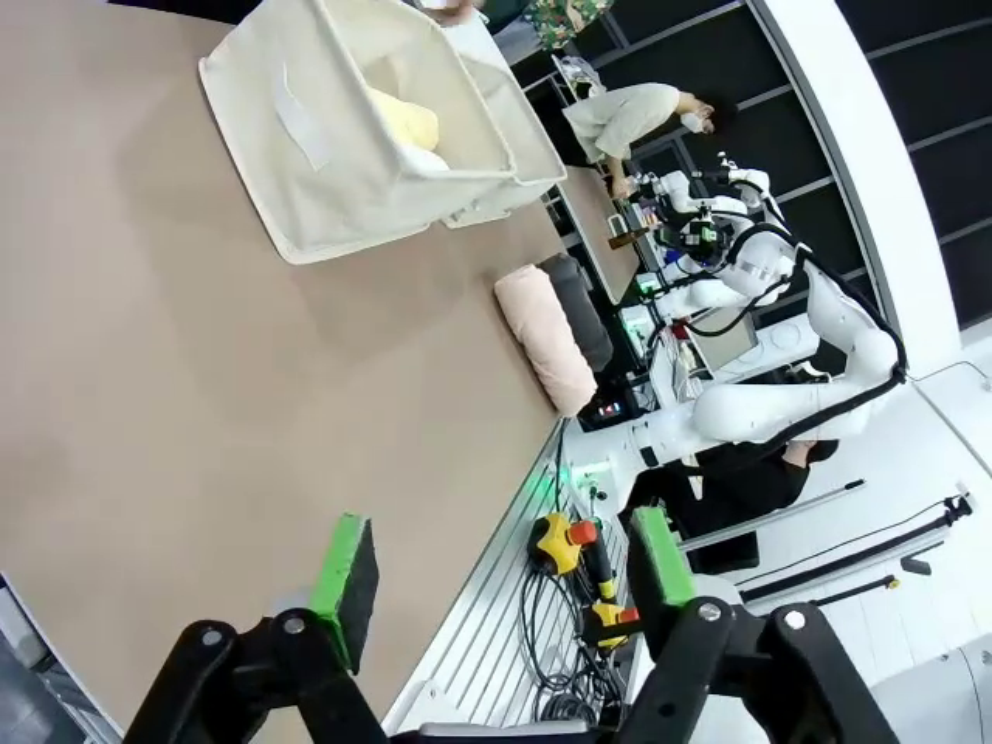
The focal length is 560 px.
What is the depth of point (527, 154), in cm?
89.5
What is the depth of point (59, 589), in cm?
19.4
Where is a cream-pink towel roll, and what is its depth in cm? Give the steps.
Pixel: (524, 293)
Edges: (515, 272), (579, 410)
Apparent size = sqrt((579 - 515)^2 + (410 - 272)^2) = 152 px
Physical size: about 21.2 cm
Distance from the camera = focal length * physical size / apparent size = 560 * 21.2 / 152 = 78.1 cm
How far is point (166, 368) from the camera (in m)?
0.298
